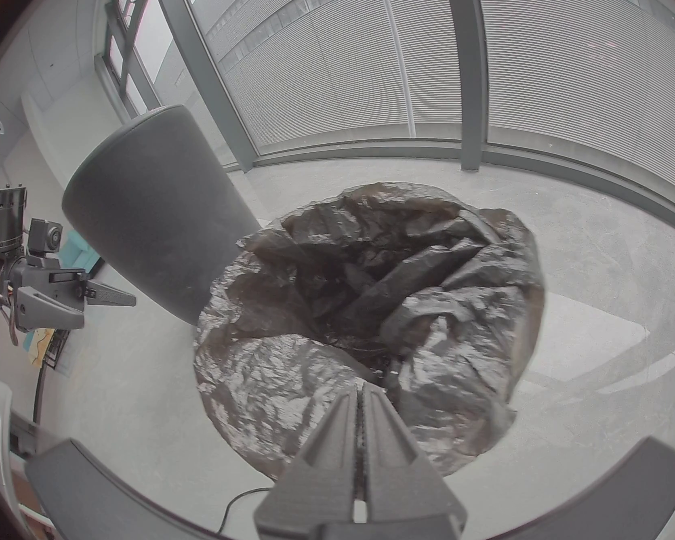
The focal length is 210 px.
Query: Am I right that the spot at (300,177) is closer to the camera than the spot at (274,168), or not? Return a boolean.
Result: True
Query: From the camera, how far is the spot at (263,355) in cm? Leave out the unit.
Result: 12.1
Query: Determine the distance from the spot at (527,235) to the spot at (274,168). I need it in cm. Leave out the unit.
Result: 138.6
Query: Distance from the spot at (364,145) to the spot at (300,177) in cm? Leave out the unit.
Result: 33.6
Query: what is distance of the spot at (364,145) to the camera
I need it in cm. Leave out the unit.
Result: 87.5
